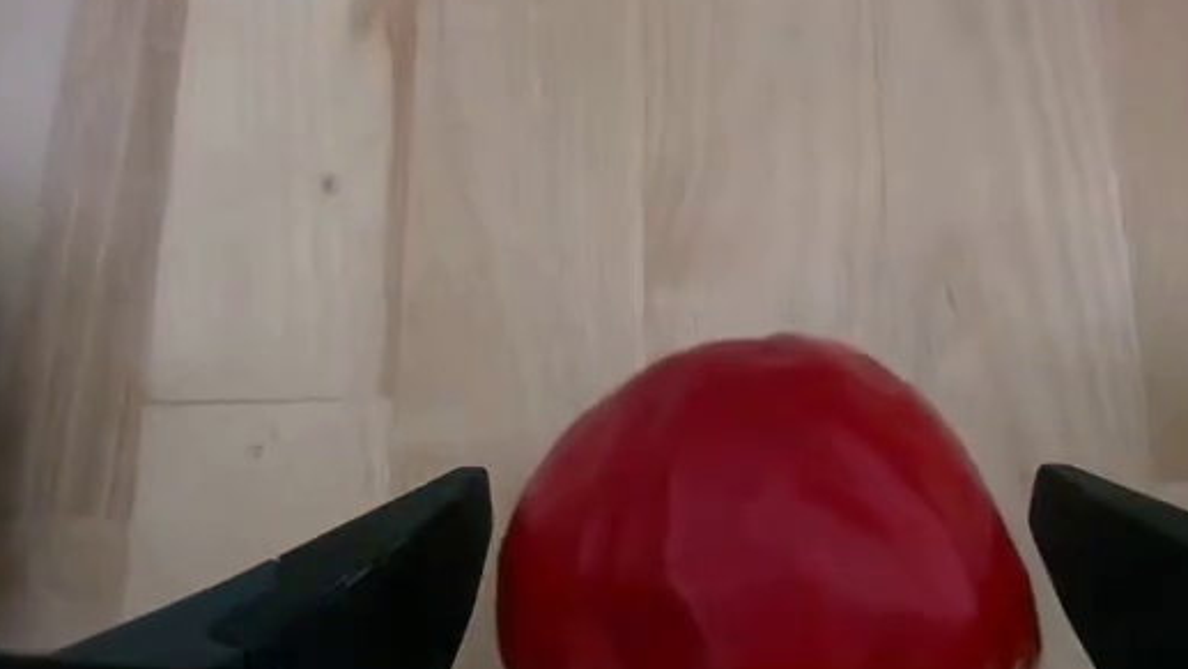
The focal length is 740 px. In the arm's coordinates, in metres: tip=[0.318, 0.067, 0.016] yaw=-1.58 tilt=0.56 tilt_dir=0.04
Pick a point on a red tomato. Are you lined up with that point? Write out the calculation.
Red tomato: at (768, 614)
Where the gripper would land: (758, 493)
Offset right in the picture ~ -0.002 m
Offset up in the picture ~ -0.013 m
Picture right, in the arm's axes = (cos(yaw), sin(yaw)) = (cos(-1.58), sin(-1.58)) = (-0.009, -1.000)
Picture up, in the arm's axes = (-sin(yaw), cos(yaw)) = (1.000, -0.009)
Move = offset right * picture right + offset up * picture up = -0.002 * (-0.009, -1.000) + (-0.013) * (1.000, -0.009) = (-0.013, 0.002) m
New position = tip + move = (0.318, 0.067) + (-0.013, 0.002) = (0.305, 0.069) m
Length of the move = sqrt((-0.013)**2 + 0.002**2) = 0.013 m
Lined up (within 0.02 m)? 0.013 < 0.02, so yes
